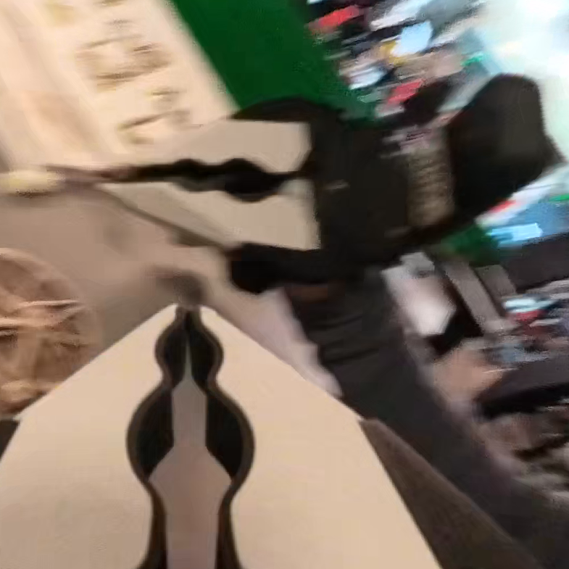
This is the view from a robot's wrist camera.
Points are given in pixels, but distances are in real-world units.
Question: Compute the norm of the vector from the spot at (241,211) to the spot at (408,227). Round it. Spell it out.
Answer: ten centimetres

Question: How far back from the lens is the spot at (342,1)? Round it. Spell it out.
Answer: five hundred twenty-one centimetres

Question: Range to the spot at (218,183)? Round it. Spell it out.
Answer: thirty centimetres

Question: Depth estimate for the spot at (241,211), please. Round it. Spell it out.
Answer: twenty-seven centimetres

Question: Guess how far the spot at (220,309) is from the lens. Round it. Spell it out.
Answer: thirty-seven centimetres

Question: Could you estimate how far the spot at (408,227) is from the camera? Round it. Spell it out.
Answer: thirty-two centimetres

